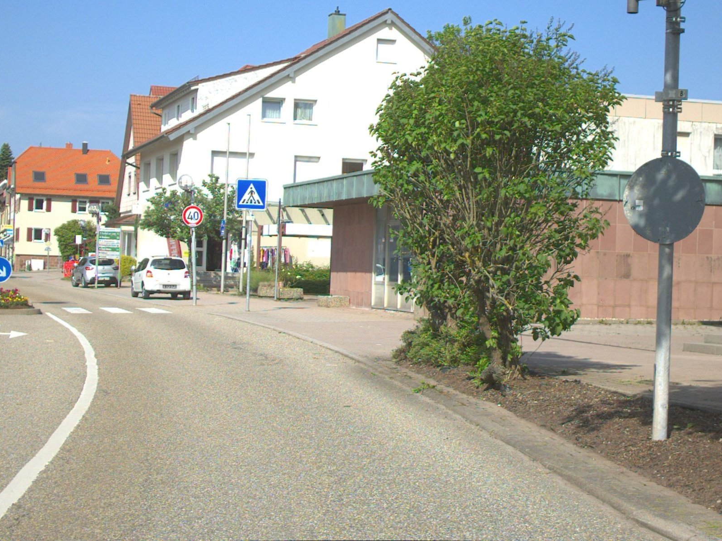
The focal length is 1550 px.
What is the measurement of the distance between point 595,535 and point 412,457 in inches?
125

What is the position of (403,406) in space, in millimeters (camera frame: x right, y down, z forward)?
(409, 1307, 14902)

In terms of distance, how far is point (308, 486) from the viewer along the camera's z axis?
32.2 feet

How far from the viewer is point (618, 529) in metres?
8.37

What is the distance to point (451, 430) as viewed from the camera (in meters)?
13.0

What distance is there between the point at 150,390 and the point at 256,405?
1814mm

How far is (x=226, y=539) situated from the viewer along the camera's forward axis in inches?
314

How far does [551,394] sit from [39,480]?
6.07 metres

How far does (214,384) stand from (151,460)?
6116 millimetres

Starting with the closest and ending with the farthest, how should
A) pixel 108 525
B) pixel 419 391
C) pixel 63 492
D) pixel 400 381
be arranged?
1. pixel 108 525
2. pixel 63 492
3. pixel 419 391
4. pixel 400 381

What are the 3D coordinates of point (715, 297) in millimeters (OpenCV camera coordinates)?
(8163, 622, 35609)

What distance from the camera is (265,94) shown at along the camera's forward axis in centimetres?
6840

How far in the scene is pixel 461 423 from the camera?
13.5m

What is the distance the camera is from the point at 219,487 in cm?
973

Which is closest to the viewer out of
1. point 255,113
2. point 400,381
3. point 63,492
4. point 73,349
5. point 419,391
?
point 63,492

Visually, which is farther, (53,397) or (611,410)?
(53,397)

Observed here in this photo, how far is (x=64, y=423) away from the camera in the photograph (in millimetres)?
13033

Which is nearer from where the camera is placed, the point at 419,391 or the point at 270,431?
the point at 270,431

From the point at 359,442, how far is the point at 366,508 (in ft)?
9.98

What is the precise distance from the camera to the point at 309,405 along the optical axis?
49.0 ft

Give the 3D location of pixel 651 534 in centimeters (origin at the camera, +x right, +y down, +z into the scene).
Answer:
(157, 142, 836)

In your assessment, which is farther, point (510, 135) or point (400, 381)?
point (400, 381)

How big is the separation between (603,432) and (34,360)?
10.0 metres
